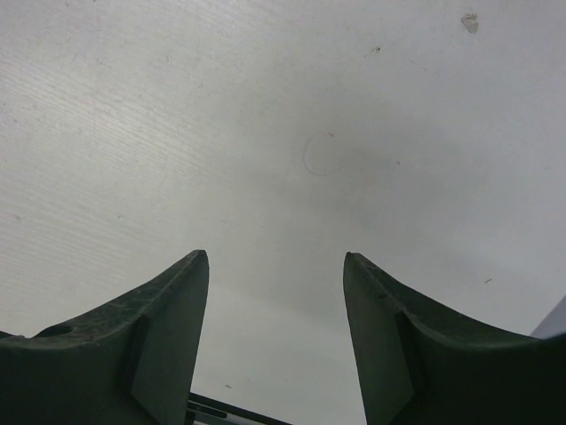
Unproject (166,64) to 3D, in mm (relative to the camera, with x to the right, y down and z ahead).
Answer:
(-64, -82, 212)

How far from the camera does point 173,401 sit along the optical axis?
10.2 cm

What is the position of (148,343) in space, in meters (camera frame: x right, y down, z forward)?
(-0.029, 0.028, 0.082)

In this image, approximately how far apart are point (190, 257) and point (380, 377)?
0.07 metres

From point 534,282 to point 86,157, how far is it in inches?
12.58

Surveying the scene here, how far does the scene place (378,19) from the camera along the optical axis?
20.8cm

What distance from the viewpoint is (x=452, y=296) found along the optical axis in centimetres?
28.3

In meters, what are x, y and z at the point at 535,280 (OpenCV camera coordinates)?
(0.187, 0.050, 0.282)

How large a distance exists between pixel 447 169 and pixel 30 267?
281 millimetres

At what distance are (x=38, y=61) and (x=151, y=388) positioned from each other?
20.2cm

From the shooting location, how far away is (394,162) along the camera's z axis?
9.47 inches

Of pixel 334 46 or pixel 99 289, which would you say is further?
pixel 99 289

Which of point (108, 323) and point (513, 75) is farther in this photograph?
point (513, 75)

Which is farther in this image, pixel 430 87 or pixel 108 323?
pixel 430 87

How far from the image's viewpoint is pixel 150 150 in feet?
0.75

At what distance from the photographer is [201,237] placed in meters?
0.25

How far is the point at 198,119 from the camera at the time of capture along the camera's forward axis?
0.735 feet

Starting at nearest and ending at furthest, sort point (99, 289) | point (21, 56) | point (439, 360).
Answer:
point (439, 360) → point (21, 56) → point (99, 289)

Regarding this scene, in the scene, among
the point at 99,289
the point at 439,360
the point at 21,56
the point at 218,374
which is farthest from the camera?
the point at 218,374

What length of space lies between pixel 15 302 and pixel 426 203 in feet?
0.95

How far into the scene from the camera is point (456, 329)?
0.237ft

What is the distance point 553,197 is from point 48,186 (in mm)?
326

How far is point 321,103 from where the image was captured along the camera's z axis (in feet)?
0.74
